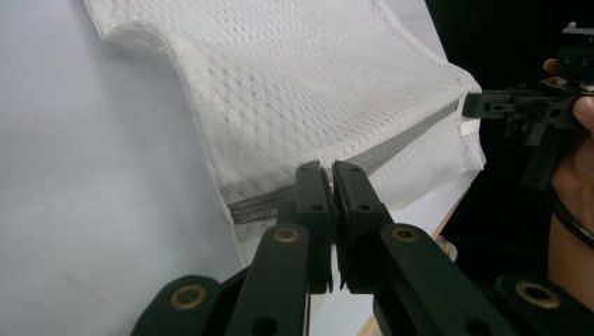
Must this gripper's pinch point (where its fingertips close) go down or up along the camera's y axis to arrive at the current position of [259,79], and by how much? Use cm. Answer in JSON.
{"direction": "up", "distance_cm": 5.5}

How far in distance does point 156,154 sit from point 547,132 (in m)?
0.345

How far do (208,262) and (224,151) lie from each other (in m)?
0.059

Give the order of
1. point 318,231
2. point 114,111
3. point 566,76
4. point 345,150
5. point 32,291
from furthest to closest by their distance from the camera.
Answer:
point 566,76
point 345,150
point 114,111
point 32,291
point 318,231

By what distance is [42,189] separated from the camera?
0.115 m

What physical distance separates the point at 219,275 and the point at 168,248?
0.098 feet

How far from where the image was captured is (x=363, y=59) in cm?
27.7

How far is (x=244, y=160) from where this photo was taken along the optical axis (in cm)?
14.0

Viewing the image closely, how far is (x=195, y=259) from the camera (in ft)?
0.491

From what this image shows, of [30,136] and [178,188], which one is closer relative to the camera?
[30,136]

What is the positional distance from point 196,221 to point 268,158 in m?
0.049

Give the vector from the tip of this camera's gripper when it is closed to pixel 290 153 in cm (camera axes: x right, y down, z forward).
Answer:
(-1.3, -1.5, 3.8)

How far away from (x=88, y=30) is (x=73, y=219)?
0.277 ft

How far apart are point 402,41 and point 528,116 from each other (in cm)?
15.0

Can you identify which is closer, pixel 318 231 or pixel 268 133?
pixel 318 231

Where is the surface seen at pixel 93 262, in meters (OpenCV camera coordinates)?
(-0.082, 0.038, 0.122)

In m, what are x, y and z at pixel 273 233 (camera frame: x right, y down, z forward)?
(-0.006, 0.015, 0.072)

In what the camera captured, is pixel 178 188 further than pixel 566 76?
No

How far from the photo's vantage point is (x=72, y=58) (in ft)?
0.426

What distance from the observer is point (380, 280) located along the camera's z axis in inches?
2.92

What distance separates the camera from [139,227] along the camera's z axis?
0.445 feet

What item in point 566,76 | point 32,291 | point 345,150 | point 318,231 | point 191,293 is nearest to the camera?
point 191,293

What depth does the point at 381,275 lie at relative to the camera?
7.3 cm

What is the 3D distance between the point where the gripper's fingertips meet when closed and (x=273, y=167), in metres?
0.038

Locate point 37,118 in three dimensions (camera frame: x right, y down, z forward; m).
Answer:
(-0.102, -0.020, 0.118)

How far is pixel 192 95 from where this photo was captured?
126 mm

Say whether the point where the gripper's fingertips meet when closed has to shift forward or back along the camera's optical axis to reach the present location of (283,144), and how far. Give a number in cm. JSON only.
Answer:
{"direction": "forward", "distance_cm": 3.9}
